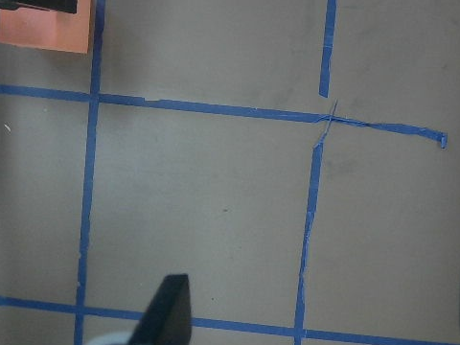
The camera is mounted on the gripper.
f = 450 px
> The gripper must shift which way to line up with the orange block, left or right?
left
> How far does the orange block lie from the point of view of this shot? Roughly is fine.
41 cm
